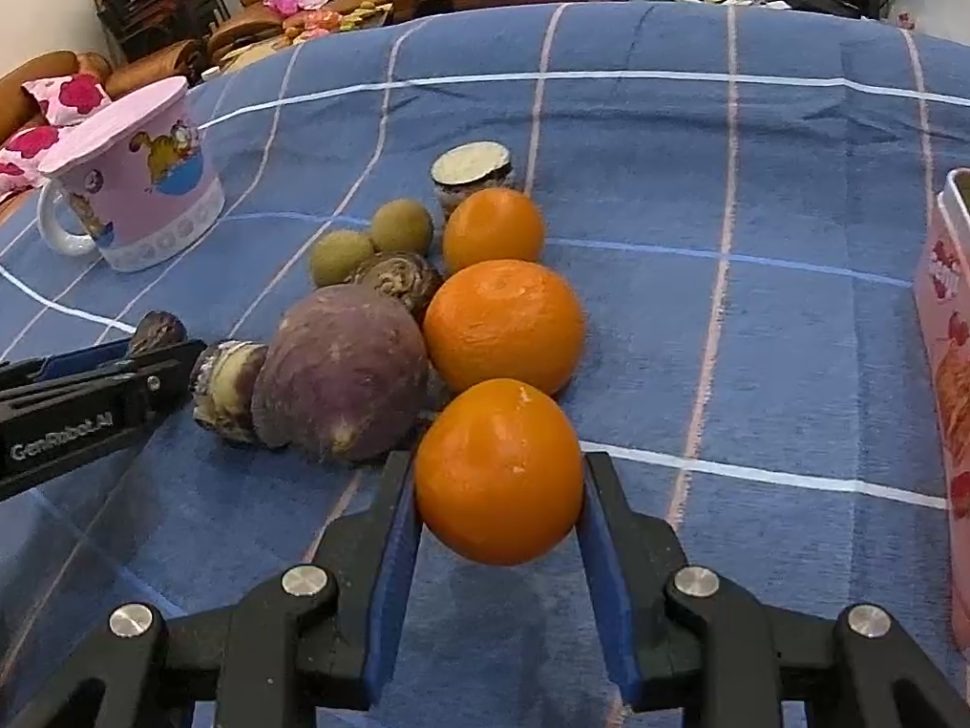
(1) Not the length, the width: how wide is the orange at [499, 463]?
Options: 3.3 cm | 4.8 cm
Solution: 3.3 cm
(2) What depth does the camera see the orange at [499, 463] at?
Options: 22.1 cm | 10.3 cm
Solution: 10.3 cm
